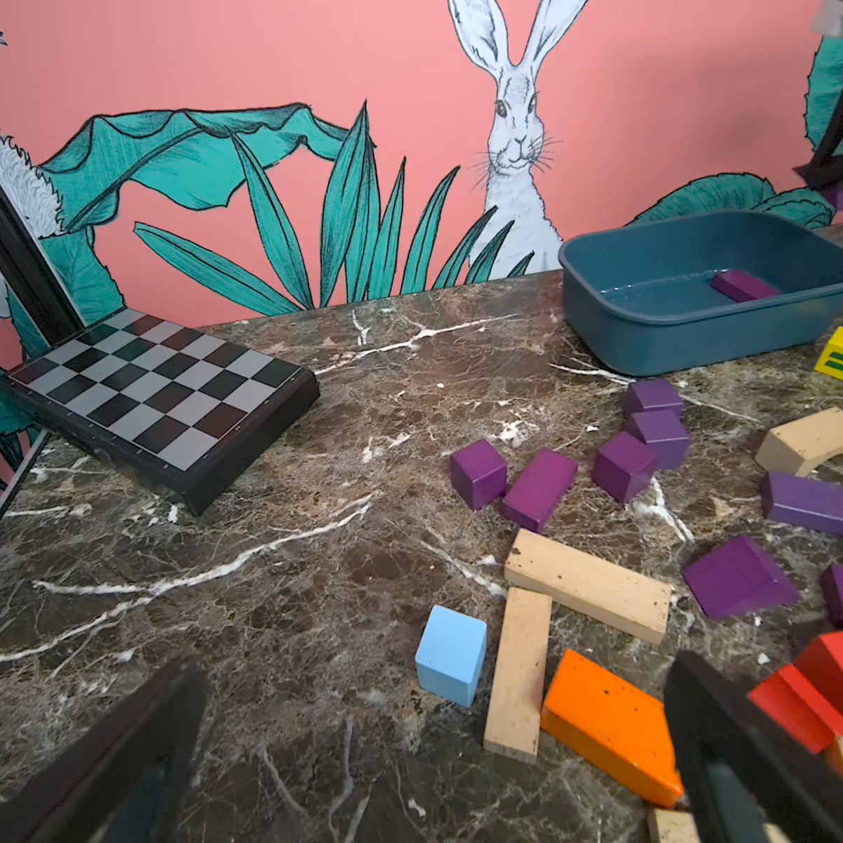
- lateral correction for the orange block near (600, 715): right
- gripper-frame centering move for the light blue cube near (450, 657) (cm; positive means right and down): 0.9, 11.6
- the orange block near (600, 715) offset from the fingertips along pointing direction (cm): 6.7
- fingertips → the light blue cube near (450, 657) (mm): 148
